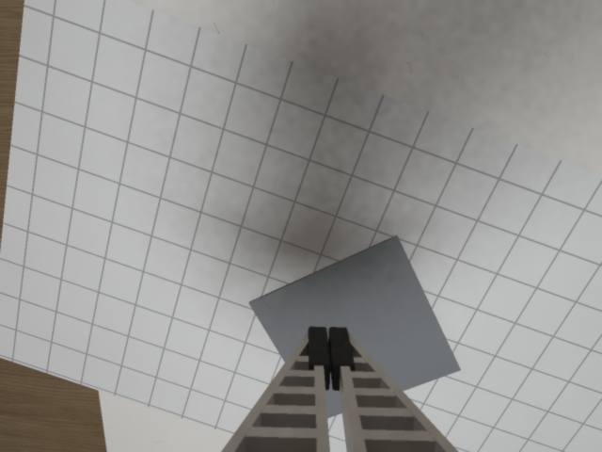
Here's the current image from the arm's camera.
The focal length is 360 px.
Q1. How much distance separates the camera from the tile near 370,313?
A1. 8.9 inches

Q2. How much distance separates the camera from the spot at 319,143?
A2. 7.9 inches

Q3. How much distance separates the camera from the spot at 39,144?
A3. 8.4 inches

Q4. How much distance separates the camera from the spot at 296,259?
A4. 8.7 inches

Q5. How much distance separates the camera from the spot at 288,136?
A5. 7.9 inches

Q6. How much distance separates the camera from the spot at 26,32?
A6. 7.7 inches

